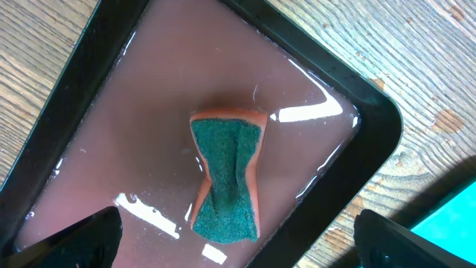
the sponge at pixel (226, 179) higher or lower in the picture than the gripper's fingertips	higher
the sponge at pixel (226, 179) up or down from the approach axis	down
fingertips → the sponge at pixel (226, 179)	6.8 centimeters
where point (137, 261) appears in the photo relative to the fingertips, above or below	below
